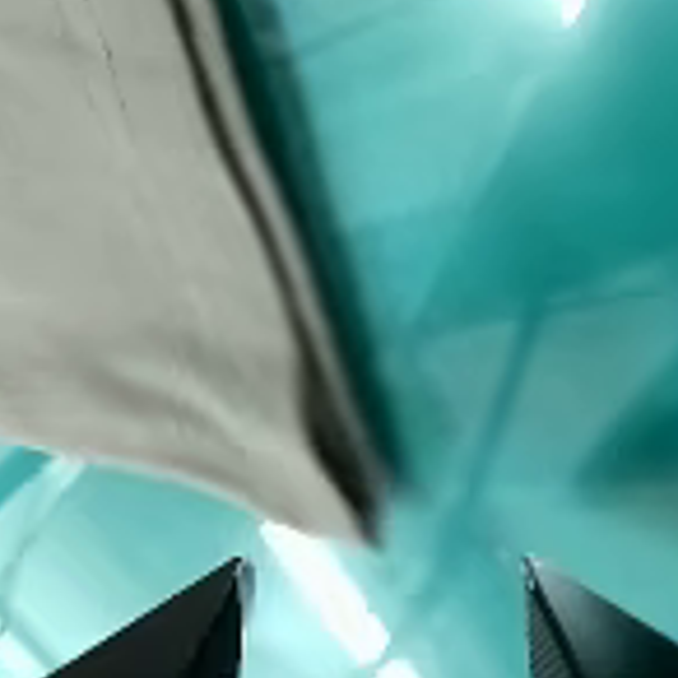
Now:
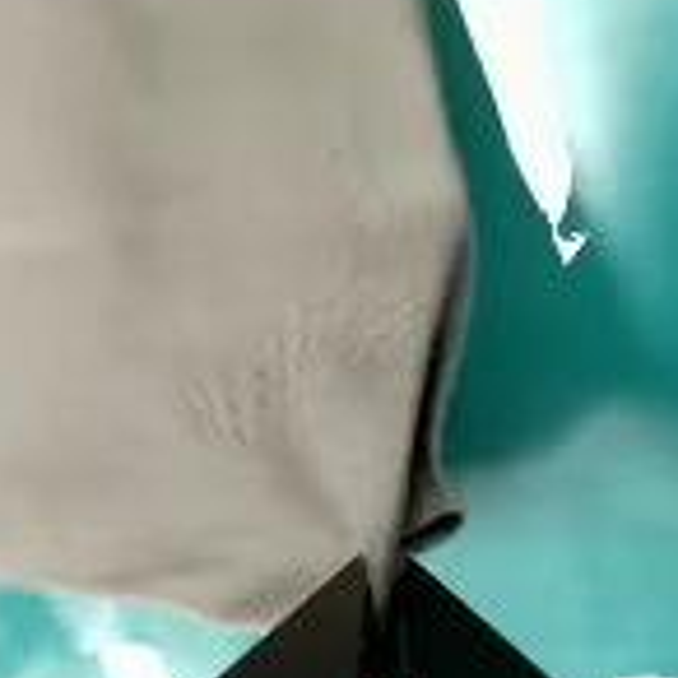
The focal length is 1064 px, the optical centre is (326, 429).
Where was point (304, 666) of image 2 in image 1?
on the gripper
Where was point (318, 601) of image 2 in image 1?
on the gripper
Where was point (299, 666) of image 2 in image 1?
on the gripper
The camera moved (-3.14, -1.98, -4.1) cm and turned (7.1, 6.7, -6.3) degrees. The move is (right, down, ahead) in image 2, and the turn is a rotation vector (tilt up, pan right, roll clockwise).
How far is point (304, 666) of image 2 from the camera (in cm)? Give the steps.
In image 1: it moves with the camera, so can't triangulate
Depth ≈ 12.5 cm
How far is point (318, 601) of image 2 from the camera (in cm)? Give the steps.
In image 1: it moves with the camera, so can't triangulate
Depth ≈ 14.6 cm
